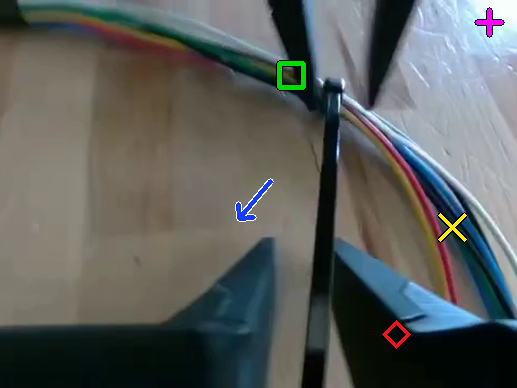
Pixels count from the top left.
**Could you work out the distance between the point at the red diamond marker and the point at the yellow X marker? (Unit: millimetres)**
80 mm

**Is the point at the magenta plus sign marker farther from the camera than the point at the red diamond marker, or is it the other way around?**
the point at the magenta plus sign marker

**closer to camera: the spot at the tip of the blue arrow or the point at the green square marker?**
the spot at the tip of the blue arrow

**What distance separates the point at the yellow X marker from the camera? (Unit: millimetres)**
124 mm

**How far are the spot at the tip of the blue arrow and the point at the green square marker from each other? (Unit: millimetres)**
63 mm

